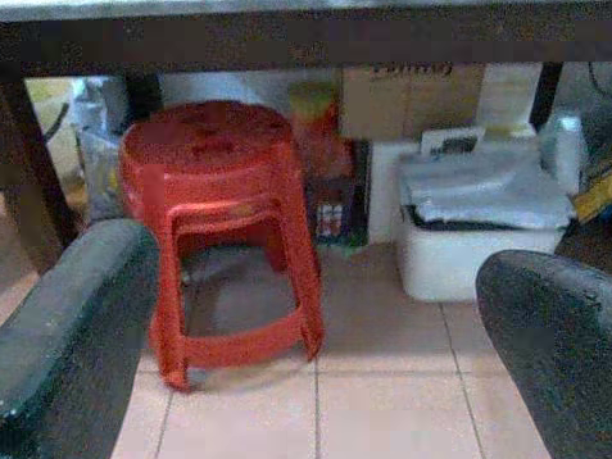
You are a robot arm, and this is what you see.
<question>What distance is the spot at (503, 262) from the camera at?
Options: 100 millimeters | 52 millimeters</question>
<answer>100 millimeters</answer>
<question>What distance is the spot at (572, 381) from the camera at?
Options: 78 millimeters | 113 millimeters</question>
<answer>78 millimeters</answer>
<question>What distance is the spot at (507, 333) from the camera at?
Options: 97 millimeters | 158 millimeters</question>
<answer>97 millimeters</answer>
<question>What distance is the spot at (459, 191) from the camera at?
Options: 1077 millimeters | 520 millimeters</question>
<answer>1077 millimeters</answer>
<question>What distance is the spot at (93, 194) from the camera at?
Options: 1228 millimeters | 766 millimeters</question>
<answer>1228 millimeters</answer>
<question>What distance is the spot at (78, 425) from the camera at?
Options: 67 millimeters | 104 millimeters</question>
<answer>67 millimeters</answer>
